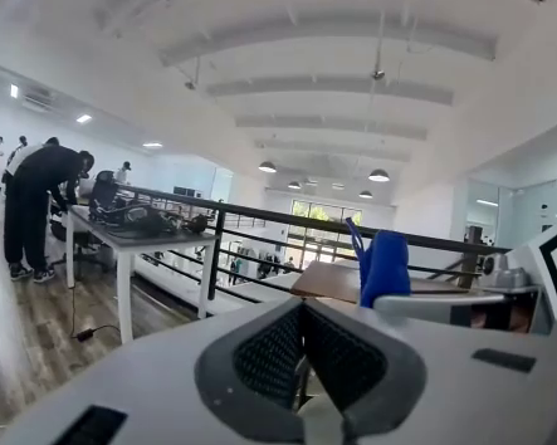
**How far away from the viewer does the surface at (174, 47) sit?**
about 246.1 centimeters

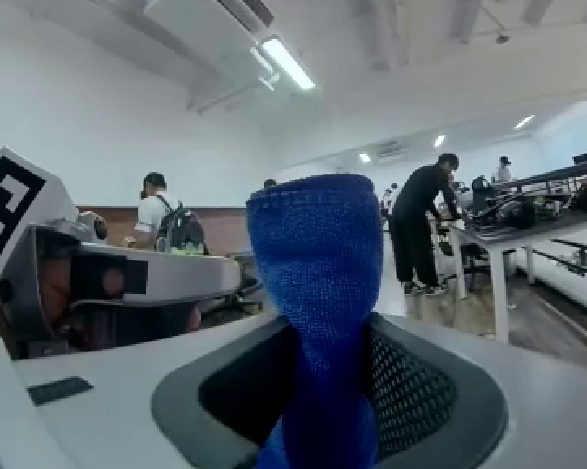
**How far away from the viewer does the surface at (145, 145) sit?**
about 251.5 centimeters

